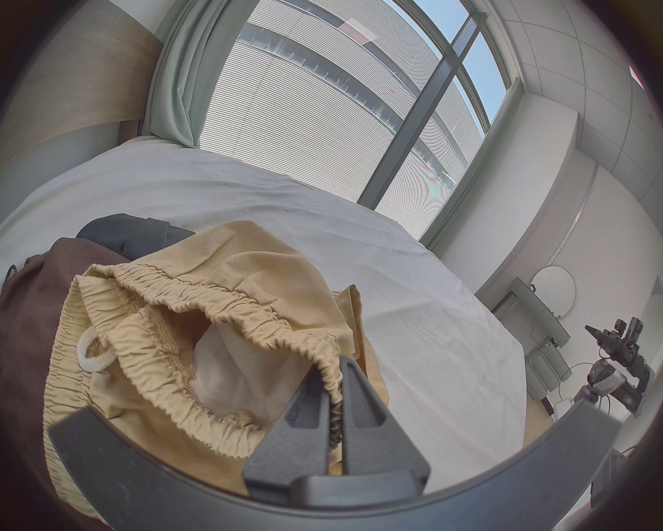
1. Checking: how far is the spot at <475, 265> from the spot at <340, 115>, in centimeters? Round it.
191 cm
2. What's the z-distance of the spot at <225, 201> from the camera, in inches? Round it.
14 in
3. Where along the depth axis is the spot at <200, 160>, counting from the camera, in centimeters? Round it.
53 cm
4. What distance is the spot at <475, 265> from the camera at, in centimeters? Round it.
162 cm
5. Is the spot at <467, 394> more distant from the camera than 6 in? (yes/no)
Yes
